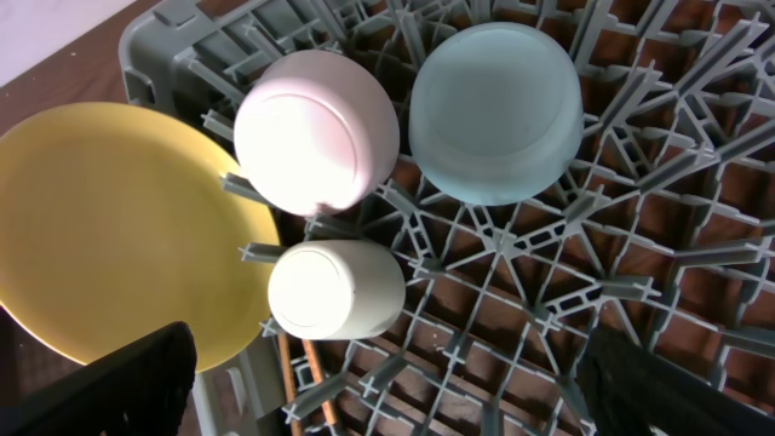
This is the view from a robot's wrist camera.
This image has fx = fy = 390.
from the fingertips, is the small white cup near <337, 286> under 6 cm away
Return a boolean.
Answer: False
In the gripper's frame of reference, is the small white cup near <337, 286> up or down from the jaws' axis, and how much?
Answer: 5.9 cm down
